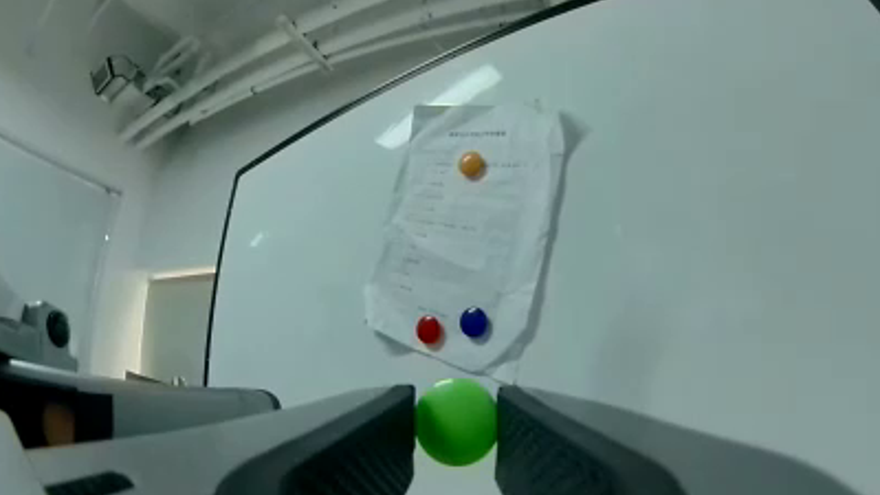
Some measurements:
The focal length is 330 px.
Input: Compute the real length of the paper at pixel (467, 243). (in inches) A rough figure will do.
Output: Around 12 inches, longest side.
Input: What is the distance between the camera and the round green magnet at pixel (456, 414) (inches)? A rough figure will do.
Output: About 4 inches from the camera.
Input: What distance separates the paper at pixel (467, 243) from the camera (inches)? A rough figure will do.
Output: That's 14 inches.
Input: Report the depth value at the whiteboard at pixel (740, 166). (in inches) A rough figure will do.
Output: The camera is 9 inches from the whiteboard at pixel (740, 166).
